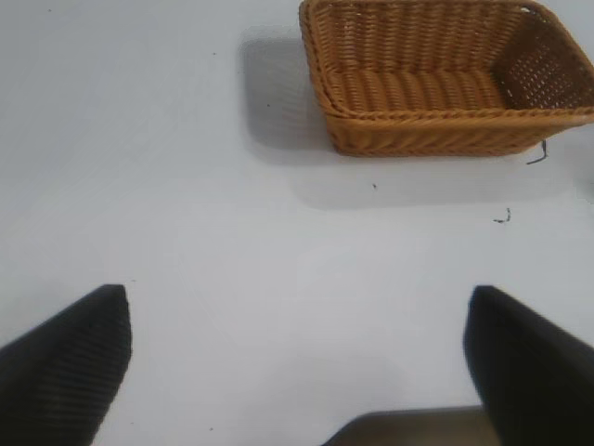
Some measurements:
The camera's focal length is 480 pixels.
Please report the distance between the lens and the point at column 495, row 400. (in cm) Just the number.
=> 10.9
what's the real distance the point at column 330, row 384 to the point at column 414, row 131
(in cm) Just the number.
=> 20.3
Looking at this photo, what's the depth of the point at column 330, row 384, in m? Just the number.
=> 0.323
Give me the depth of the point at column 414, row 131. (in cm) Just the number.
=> 38.5
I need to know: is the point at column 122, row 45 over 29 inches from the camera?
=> No
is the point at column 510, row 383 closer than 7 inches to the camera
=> Yes
